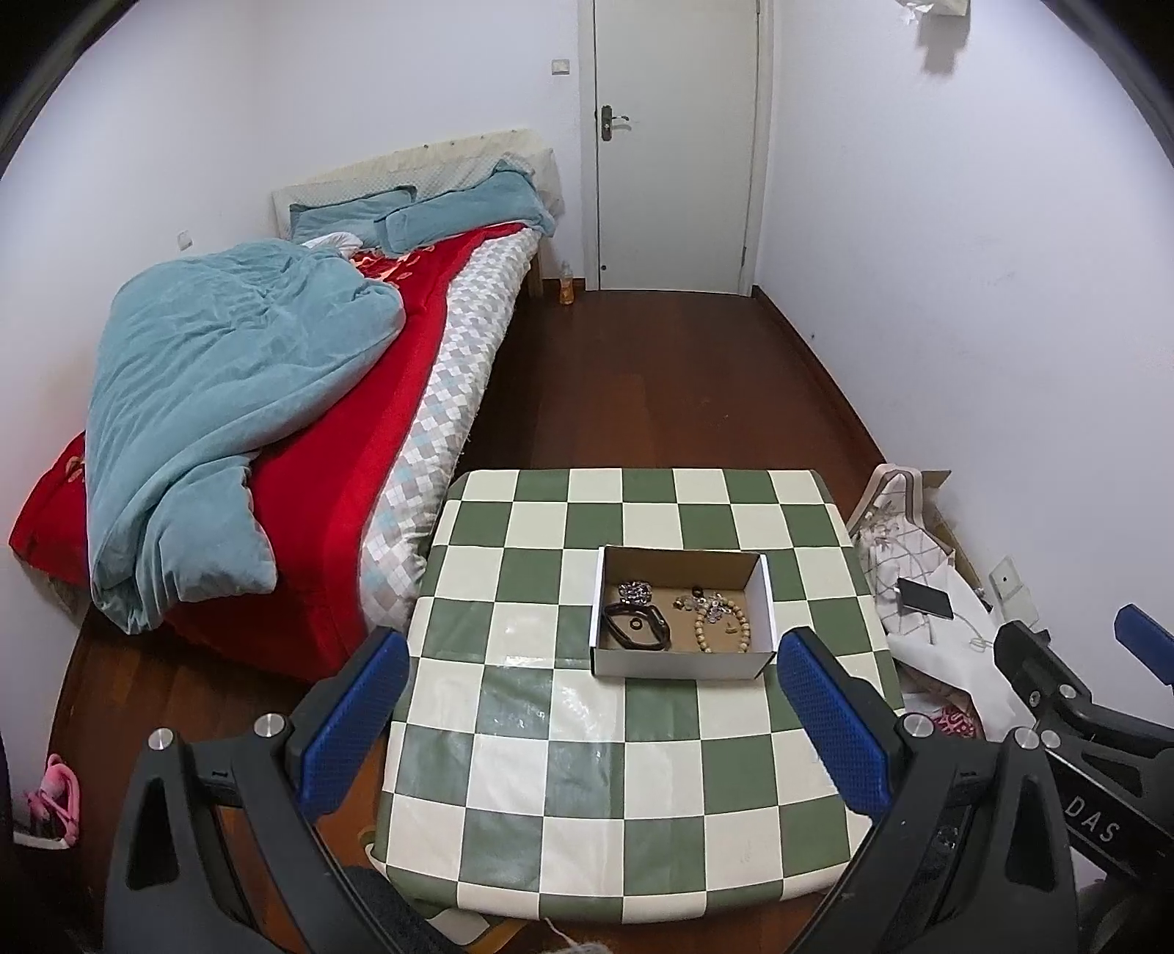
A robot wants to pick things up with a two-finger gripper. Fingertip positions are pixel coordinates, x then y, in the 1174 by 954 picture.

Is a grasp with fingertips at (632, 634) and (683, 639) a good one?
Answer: Yes

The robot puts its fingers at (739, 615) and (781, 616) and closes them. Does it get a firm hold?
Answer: Yes

